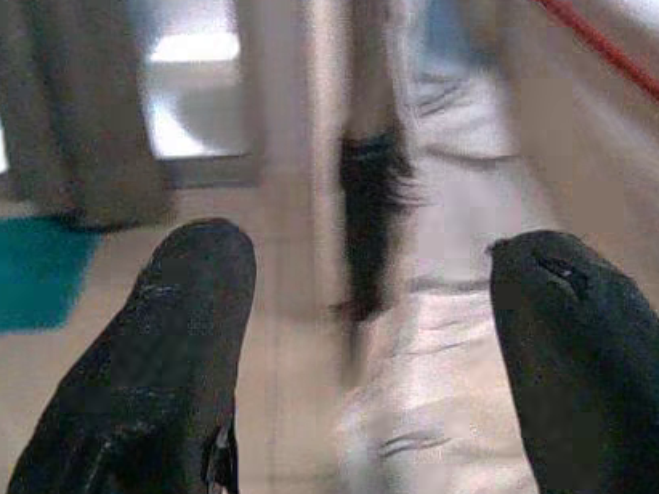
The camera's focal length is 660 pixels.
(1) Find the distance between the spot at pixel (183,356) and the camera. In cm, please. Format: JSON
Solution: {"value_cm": 7}
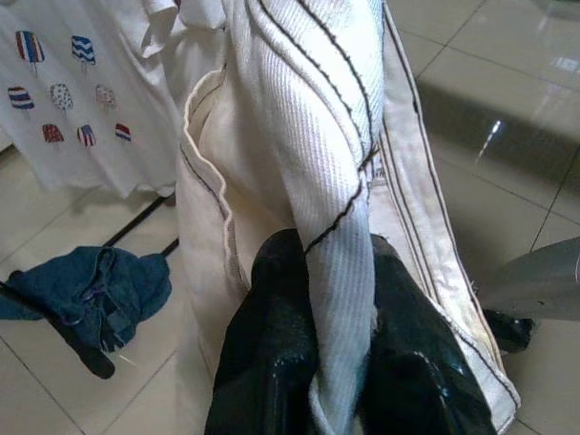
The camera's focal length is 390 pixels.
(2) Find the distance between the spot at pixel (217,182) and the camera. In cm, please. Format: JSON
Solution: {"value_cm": 11}
